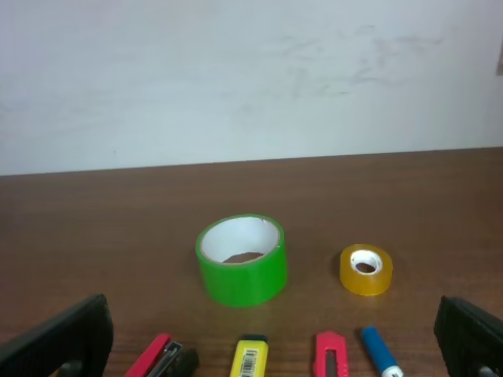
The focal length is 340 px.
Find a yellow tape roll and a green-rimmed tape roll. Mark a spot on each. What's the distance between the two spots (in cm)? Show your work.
Yellow tape roll: at (367, 266), depth ≈ 35.8 cm
Green-rimmed tape roll: at (243, 283), depth ≈ 31.4 cm
Difference across the image ≈ 12.6 cm
Depth difference = 35.8 - 31.4 = 4.4 cm
Straight-line distance = sqrt(difference across the image^2 + depth difference^2) = sqrt(12.6^2 + 4.4^2) = 13.3 cm
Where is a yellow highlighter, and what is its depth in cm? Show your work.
Position in the image: (243, 359)
Opposite edges: (234, 356), (266, 356)
Size in the image = 266 - 234 = 32 px
Actual size ≈ 2.6 cm
Depth = focal length * actual size / size in the image = 340 * 2.6 / 32 = 27.6 cm
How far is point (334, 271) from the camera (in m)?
0.36
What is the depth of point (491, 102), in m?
0.57
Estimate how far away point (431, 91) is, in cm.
56.4
